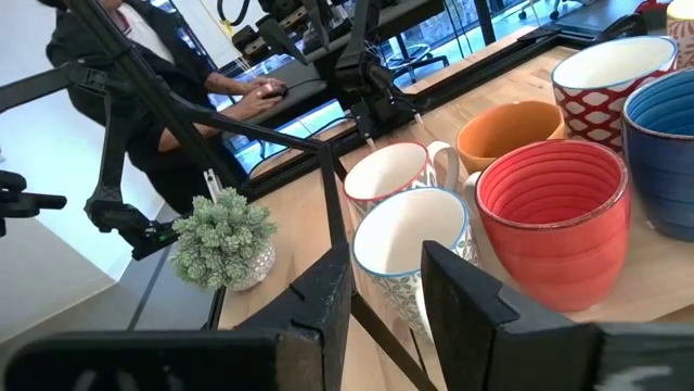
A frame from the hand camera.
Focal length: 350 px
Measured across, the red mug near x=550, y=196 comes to 0.091 metres.
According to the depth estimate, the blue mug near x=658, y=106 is 0.253 metres from the camera.
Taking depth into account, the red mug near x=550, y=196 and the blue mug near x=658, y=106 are 0.096 metres apart.
